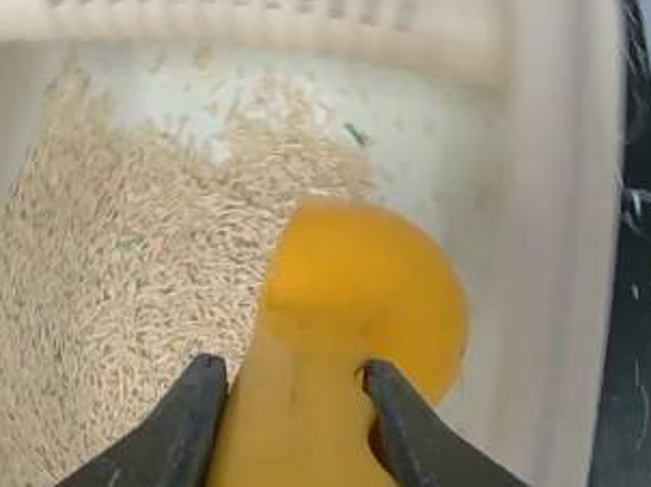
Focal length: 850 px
**Question:** distance from the point at (464, 130) to the orange scoop @ (345, 395)? (in inches)
**Answer:** 10.4

